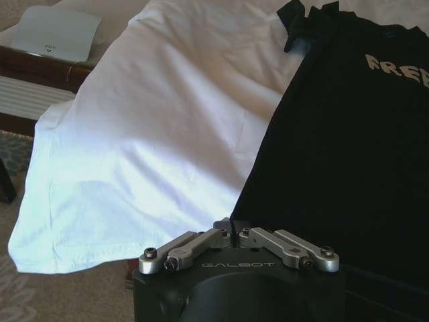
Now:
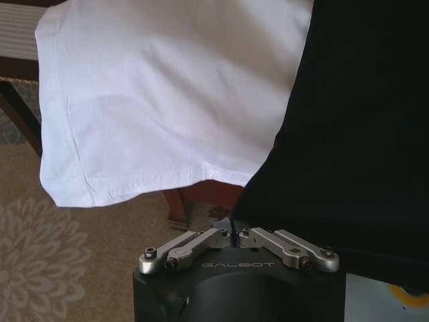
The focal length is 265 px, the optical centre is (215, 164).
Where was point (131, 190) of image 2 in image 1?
[95, 258]
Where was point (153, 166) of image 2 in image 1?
[120, 240]
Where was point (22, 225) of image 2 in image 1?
out of view
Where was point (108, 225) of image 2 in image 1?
[61, 280]
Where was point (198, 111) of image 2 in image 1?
[164, 199]
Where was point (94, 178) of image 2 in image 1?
[63, 248]
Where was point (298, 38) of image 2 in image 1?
[247, 147]
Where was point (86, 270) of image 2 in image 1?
out of view
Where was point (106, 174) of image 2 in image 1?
[76, 244]
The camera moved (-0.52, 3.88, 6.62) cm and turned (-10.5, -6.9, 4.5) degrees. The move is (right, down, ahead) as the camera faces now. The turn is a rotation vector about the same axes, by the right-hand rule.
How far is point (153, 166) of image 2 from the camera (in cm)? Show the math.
In image 1: (120, 240)
Lens distortion: small
Corrected for the turn = (120, 240) rotated by (10.5, 6.9, -4.5) degrees = (161, 193)
Disparity in y = 193 - 166 = 27 px
Pixels from centre = 193 - 164 = 29 px
Depth = (focal length * move down - pixels from centre * move ahead) / disparity = (265 * 3.88 - 29 * 6.62) / 27 = (1028.2 - 191.98) / 27 = 836.22 / 27 = 31.0 cm
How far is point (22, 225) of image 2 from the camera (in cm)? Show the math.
In image 1: out of view, so can't triangulate
Estimated depth: about 88.6 cm
